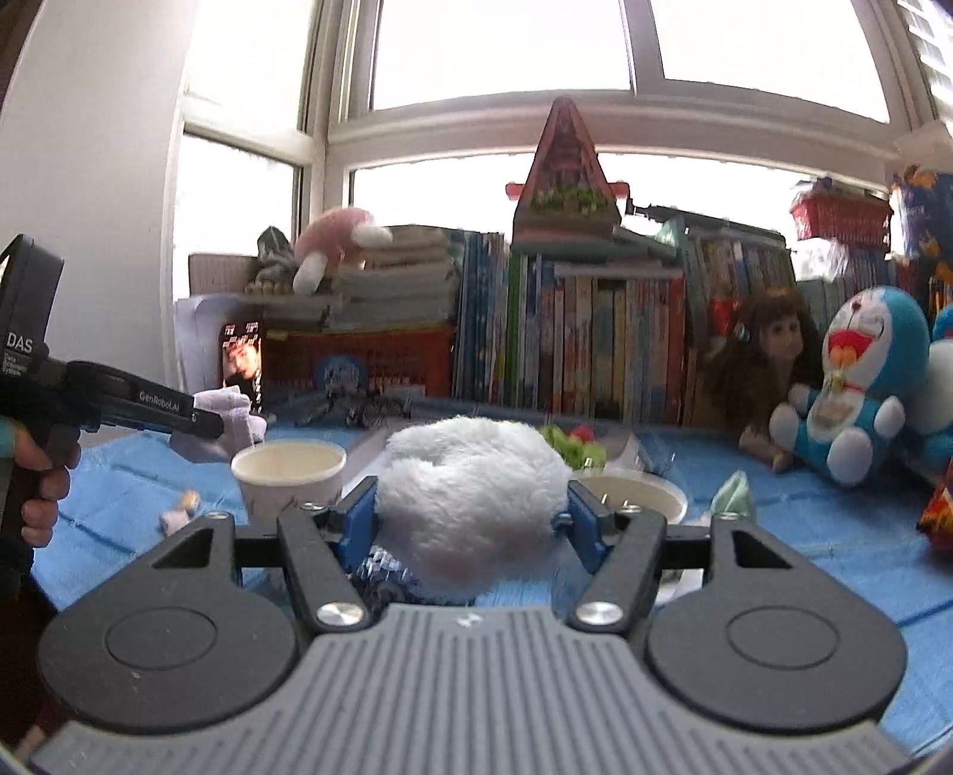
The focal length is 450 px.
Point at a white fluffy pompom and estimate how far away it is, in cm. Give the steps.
Pixel: (471, 483)
Edge pixels: (377, 492), (553, 517)
Apparent size = √((553 − 377)² + (517 − 492)²) = 178 px
True size ≈ 5.0 cm
Distance = focal length × true size / apparent size = 450 × 5.0 / 178 = 12.6 cm
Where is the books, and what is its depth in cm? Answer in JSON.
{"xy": [595, 340], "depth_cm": 68.8}
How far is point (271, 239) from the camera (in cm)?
78.7
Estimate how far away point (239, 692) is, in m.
0.037
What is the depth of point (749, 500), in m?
0.244
